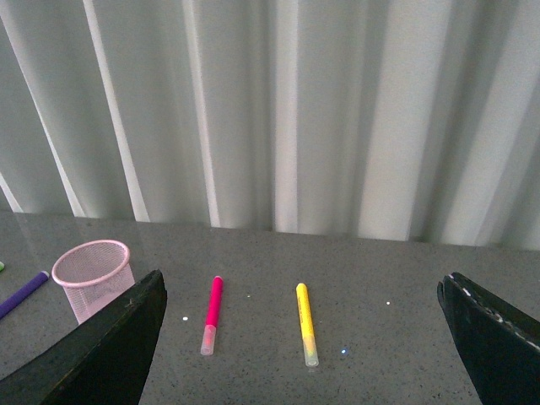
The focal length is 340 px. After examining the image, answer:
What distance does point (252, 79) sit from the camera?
1.818 feet

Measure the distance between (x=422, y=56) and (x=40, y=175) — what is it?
76.6 cm

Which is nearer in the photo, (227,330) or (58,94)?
(227,330)

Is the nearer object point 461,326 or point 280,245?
point 461,326

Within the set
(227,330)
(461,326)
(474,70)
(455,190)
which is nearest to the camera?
(461,326)

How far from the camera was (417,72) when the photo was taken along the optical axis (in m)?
0.487

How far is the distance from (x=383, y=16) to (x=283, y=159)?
258 mm

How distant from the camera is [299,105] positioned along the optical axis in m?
0.523

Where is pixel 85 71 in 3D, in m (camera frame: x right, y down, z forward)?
(-0.325, -0.239, 0.587)

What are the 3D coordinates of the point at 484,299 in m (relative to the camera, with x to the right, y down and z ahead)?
(0.053, 0.023, 0.082)

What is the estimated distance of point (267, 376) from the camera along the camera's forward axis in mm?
388

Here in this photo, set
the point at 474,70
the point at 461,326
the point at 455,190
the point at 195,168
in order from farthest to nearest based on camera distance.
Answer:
the point at 195,168 > the point at 455,190 > the point at 474,70 > the point at 461,326

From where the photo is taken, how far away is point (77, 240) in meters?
0.637

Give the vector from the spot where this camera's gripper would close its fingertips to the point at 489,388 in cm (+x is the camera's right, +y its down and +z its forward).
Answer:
(4.5, 2.1, -2.1)

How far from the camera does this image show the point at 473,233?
0.601 metres

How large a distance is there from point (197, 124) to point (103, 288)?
328 mm

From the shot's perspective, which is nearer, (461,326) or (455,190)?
(461,326)

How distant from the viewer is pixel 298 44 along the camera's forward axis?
477 millimetres

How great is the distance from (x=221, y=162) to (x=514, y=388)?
1.834 ft

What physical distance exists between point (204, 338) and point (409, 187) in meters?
0.409

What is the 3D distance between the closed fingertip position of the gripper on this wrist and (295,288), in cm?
43.0

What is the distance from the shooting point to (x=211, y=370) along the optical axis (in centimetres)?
39.6

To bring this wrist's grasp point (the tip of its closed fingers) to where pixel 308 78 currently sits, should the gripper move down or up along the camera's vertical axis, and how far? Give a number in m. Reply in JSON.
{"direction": "up", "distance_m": 0.216}

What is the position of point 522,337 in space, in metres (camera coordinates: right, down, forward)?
(0.053, 0.027, 0.070)

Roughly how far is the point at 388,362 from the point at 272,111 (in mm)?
408

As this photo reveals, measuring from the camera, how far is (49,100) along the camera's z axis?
0.587 meters

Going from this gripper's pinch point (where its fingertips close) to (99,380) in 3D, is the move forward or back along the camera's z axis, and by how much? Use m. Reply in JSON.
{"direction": "back", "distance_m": 0.031}
